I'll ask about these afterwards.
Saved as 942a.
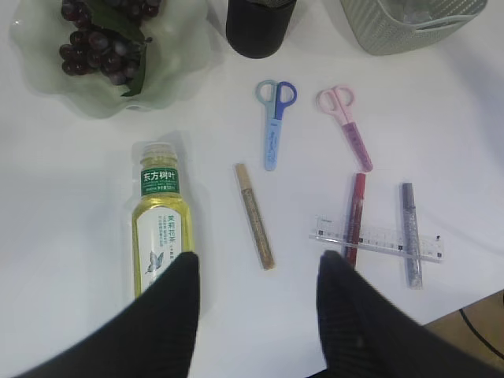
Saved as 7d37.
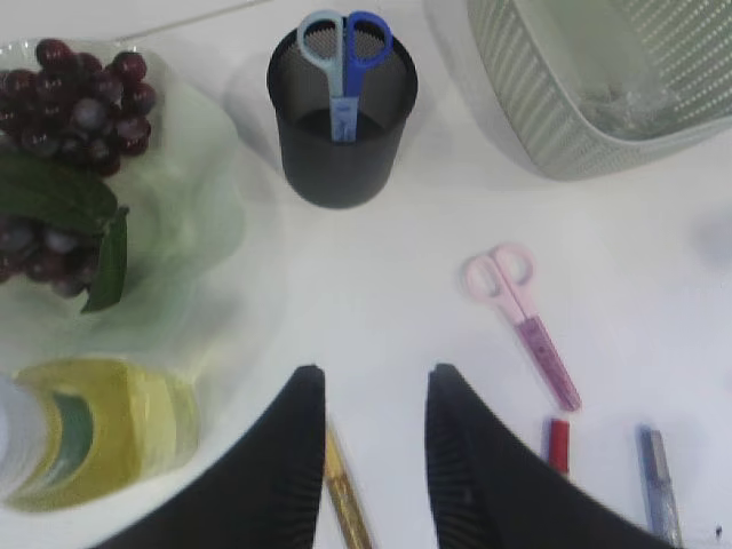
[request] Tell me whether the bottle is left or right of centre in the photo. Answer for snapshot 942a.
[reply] left
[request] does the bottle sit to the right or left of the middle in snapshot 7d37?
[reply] left
